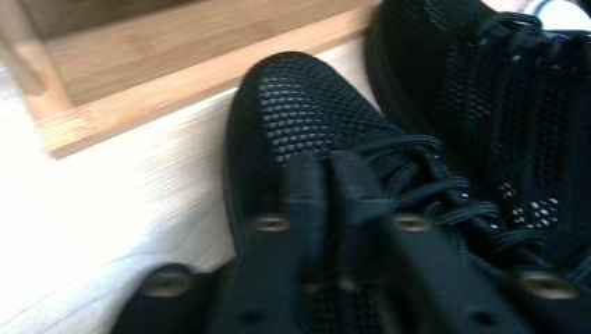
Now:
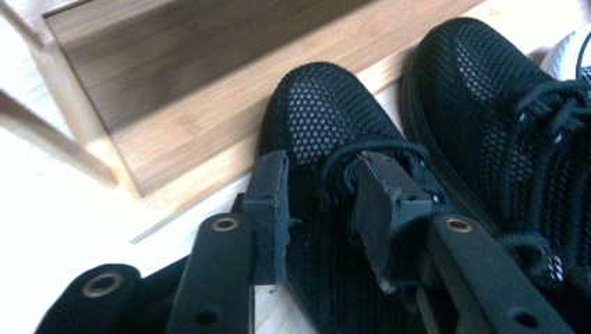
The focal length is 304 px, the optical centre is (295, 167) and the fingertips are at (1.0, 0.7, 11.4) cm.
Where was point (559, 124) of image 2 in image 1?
[517, 43]
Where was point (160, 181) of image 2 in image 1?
[99, 94]
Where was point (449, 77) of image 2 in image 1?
[415, 14]
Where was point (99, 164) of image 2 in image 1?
[25, 67]
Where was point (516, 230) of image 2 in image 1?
[476, 154]
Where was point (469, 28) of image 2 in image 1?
out of view
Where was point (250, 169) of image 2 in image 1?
[205, 93]
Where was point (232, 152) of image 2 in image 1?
[185, 74]
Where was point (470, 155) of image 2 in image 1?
[432, 88]
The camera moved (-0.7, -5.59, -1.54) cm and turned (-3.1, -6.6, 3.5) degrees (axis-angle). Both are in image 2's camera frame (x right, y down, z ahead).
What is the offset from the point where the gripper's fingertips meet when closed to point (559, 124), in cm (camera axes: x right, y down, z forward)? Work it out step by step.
Match in image 1: (517, 43)
Lens distortion: small
Corrected for the turn = (517, 43) rotated by (3.1, 6.6, -3.5) degrees = (573, -7)
Parallax in y = -7 − 124 = -131 px
Pixels from centre = -7 − 167 = -174 px
Depth = (focal length × move down − pixels from centre × move ahead) ÷ parallax = (304 × (-5.59) − (-174) × (-1.54)) ÷ (-131) = (-1699.36 − 267.96) ÷ (-131) = -1967.32 ÷ (-131) = 15.0 cm
Right of the camera ≈ 13.2 cm
Down from the camera ≈ -2.1 cm
From the fingertips = (right, down, depth) − fingertips = (13.2, -2.1, 15.0) − (1.0, 0.7, 11.4) = (12.2, -2.8, 3.6) cm
If I closed now, would that point be between the fingertips? no
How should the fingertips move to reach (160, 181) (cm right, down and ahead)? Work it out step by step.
Match in image 1: (99, 94)
Lens distortion: small
Corrected for the turn = (99, 94) rotated by (3.1, 6.6, -3.5) degrees = (139, 92)
Parallax in y = 92 − 181 = -89 px
Pixels from centre = 92 − 167 = -75 px
Depth = (focal length × move down − pixels from centre × move ahead) ÷ parallax = (304 × (-5.59) − (-75) × (-1.54)) ÷ (-89) = (-1699.36 − 115.5) ÷ (-89) = -1814.86 ÷ (-89) = 20.4 cm
Right of the camera = (x − centre x) × depth ÷ focal length = (160 − 295) × 20.4 ÷ 304 = -9.1 cm
Down from the camera = (y − centre y) × depth ÷ focal length = (181 − 167) × 20.4 ÷ 304 = 0.9 cm
From the fingertips = (right, down, depth) − fingertips = (-9.1, 0.9, 20.4) − (1.0, 0.7, 11.4) = (-10.1, 0.2, 9.0) cm
If I closed now, would that point be between the fingertips? no
